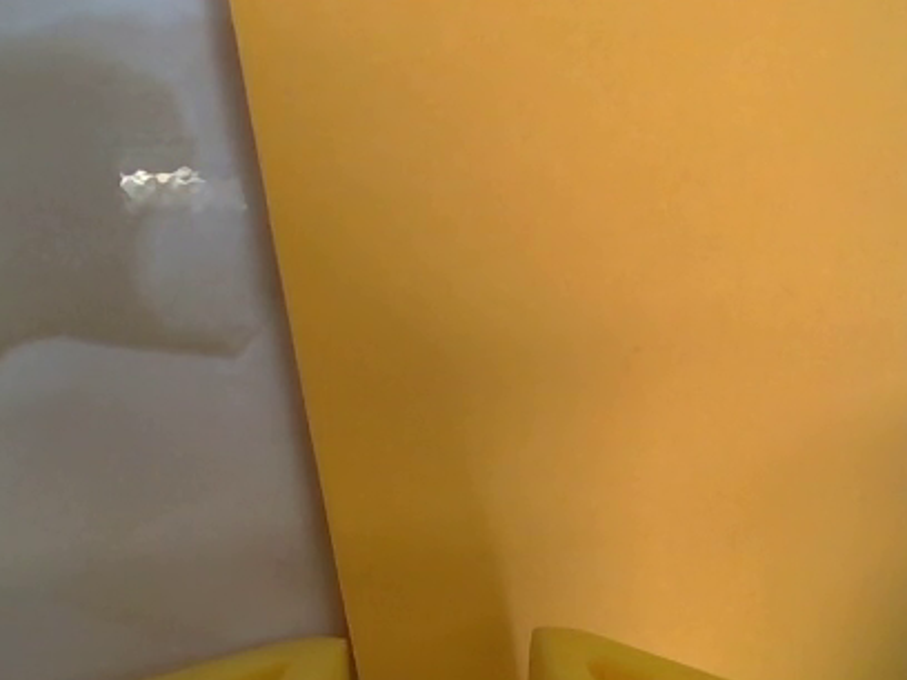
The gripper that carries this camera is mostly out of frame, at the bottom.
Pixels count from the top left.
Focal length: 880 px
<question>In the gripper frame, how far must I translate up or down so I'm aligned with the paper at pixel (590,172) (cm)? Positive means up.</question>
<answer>+4.7</answer>
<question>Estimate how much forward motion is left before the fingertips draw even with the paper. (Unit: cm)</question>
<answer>2.5</answer>
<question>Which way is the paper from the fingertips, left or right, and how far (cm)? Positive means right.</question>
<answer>+1.6</answer>
